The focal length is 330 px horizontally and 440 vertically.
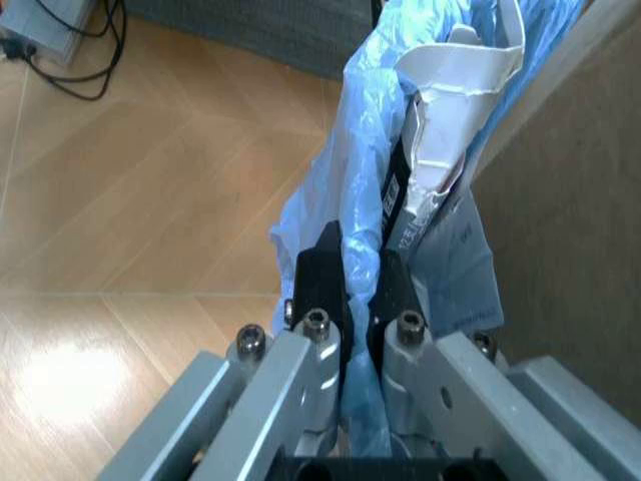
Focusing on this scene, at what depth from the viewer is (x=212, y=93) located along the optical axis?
100.8 centimetres

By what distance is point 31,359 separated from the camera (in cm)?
69.3

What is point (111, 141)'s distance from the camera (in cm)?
86.0

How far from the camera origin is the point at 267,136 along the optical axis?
1049 millimetres

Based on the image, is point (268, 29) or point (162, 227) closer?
point (162, 227)

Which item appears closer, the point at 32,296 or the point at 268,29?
the point at 32,296

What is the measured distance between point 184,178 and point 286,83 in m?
0.44

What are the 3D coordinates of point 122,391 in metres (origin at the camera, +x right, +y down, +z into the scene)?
(-0.452, 0.259, 0.742)

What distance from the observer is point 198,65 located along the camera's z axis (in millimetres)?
1013

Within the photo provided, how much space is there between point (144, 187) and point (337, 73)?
70.8 centimetres

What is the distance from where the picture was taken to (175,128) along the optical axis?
0.94 metres

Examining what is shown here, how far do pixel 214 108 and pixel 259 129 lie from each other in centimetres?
14.3

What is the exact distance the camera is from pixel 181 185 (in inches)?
35.59

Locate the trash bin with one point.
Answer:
(352, 200)

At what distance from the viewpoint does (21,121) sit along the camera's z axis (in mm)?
791

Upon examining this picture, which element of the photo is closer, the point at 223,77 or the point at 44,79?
the point at 44,79

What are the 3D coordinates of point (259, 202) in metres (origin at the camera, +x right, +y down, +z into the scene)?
(-0.179, -0.086, 0.986)

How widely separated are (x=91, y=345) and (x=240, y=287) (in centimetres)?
35.6
